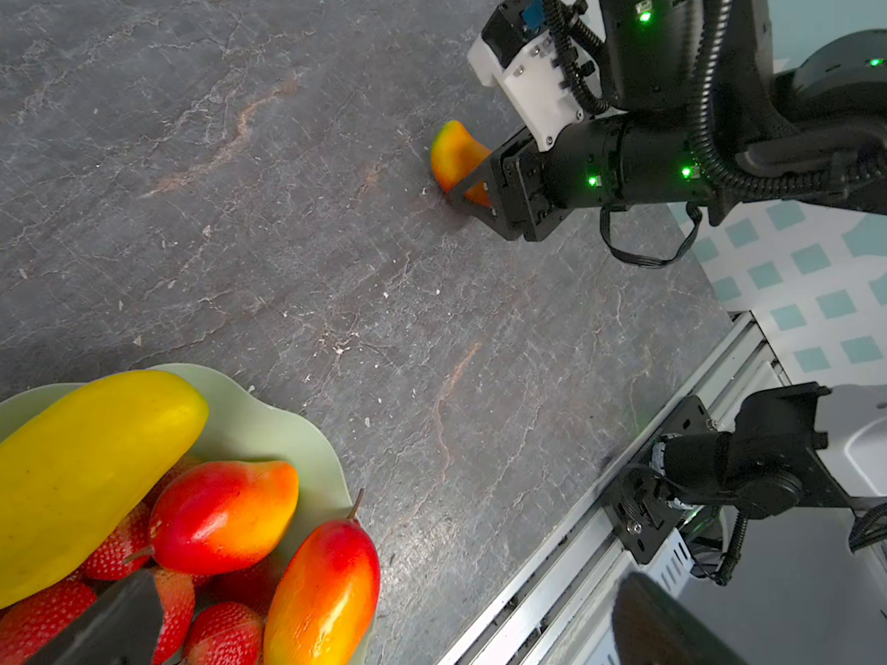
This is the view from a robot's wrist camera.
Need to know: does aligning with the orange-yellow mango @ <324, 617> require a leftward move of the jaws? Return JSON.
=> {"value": true}
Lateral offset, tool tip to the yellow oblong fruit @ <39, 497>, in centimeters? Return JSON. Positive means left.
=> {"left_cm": 12.6}
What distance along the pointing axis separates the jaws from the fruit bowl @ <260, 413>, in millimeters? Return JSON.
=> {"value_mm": 147}
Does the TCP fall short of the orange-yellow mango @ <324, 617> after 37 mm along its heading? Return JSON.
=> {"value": true}
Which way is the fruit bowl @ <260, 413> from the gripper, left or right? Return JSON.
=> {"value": "left"}
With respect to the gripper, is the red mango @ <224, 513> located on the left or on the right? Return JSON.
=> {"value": "left"}
